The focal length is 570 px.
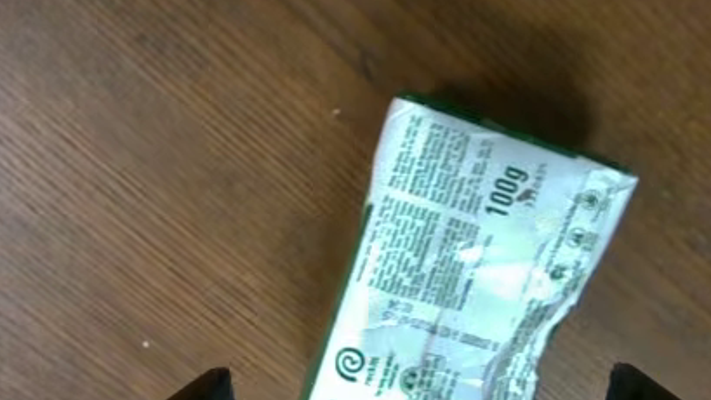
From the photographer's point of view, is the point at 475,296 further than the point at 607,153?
No

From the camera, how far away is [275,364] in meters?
0.160

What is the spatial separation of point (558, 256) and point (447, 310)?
2.7cm

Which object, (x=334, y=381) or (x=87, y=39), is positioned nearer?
(x=334, y=381)

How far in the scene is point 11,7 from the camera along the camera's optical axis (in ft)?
0.481

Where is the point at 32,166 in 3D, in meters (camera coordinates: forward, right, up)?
(0.154, -0.081, 0.009)

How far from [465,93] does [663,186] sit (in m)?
0.060

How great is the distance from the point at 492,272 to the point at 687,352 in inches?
3.12

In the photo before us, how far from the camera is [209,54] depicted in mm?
145

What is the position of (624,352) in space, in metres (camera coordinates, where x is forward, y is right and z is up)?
(0.152, 0.077, -0.043)

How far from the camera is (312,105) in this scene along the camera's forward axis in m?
0.146

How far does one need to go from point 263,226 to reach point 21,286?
66 mm

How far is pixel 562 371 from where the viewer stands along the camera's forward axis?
15.4cm

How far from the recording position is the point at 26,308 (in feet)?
0.529

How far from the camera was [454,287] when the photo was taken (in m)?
0.119

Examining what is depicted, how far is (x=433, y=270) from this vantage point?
118 millimetres

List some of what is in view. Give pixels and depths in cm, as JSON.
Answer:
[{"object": "green-and-white packet", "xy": [459, 326], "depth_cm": 12.0}]

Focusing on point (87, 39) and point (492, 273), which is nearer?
point (492, 273)
